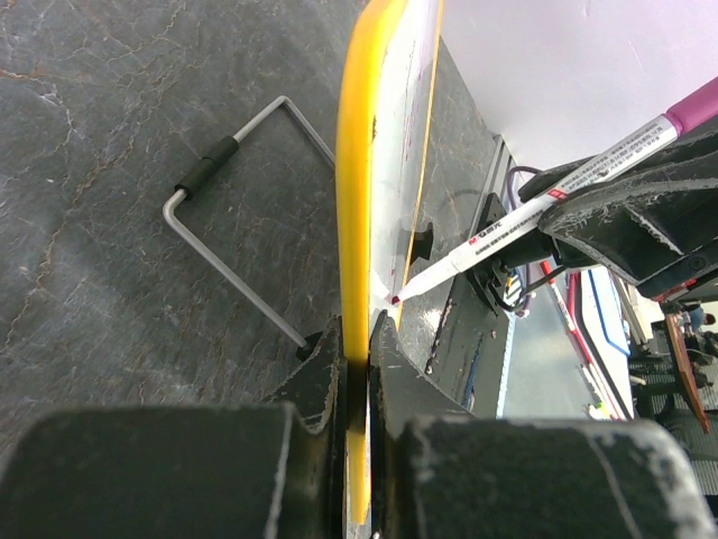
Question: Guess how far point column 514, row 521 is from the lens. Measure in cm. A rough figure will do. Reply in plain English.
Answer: I'd estimate 3 cm.

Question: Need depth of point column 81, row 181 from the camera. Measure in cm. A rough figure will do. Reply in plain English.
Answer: Roughly 19 cm.

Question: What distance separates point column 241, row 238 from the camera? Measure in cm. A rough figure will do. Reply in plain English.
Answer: 25 cm, roughly.

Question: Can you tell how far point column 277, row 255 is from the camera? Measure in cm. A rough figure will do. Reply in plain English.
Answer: Somewhere near 27 cm.

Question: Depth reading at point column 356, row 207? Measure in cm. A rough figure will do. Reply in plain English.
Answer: 8 cm from the camera.

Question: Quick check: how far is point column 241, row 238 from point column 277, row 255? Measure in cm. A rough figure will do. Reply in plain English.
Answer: The distance is about 3 cm.

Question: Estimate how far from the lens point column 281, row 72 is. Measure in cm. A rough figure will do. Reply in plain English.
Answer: Maybe 32 cm.

